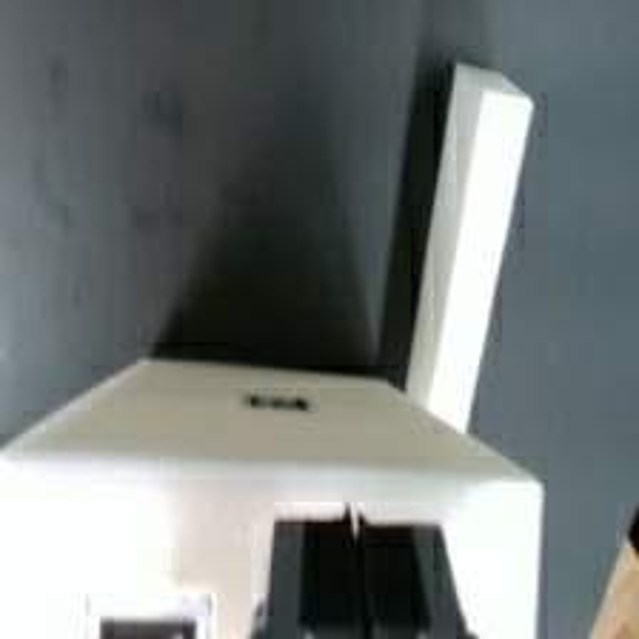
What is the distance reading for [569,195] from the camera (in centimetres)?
22.3

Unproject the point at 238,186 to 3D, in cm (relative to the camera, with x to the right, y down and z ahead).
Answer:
(-3.8, -3.2, 20.2)

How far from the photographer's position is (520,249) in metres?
0.228

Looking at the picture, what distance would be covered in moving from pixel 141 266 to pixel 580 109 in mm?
208

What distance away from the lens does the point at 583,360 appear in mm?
251

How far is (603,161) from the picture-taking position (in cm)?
22.0

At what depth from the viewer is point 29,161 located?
188mm

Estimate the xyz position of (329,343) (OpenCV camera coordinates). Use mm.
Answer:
(3, 8, 229)

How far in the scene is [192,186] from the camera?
0.654 feet

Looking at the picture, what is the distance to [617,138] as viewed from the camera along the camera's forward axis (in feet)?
0.714

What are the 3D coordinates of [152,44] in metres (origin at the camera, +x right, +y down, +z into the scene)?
(-0.069, -0.061, 0.182)

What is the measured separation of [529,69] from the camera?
0.666 feet

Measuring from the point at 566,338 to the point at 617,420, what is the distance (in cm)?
5.5

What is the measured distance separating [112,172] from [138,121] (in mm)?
18

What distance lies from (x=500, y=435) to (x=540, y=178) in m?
0.086

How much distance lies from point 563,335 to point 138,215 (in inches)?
8.61

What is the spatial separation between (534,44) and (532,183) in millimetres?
37

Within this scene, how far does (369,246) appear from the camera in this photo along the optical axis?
0.217 meters
